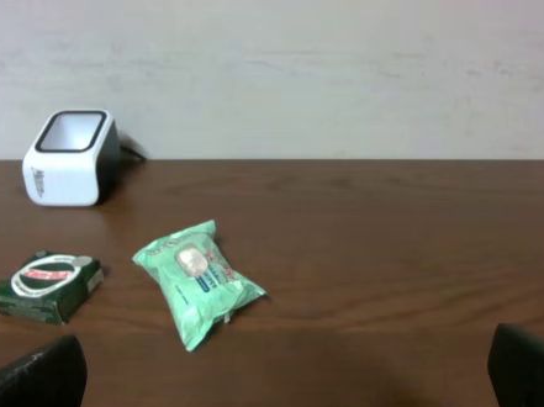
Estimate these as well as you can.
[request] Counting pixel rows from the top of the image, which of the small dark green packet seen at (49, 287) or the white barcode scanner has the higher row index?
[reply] the small dark green packet
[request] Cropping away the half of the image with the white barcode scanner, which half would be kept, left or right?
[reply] right
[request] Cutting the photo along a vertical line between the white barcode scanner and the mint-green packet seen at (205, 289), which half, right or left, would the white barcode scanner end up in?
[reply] left
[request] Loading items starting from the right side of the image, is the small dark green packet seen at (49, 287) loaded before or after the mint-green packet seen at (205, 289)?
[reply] after
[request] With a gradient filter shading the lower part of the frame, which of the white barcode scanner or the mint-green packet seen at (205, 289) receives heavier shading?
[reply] the mint-green packet
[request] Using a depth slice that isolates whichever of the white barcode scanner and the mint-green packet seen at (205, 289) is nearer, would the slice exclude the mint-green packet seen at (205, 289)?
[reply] no
